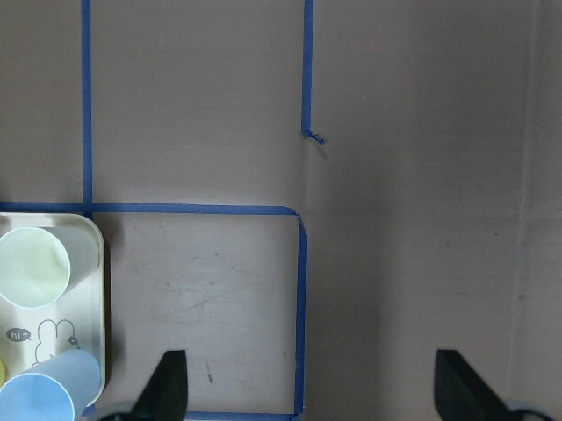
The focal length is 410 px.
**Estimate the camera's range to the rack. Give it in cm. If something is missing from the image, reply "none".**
none

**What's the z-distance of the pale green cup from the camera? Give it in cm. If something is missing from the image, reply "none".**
45.2 centimetres.

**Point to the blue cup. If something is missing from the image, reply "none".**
column 44, row 404

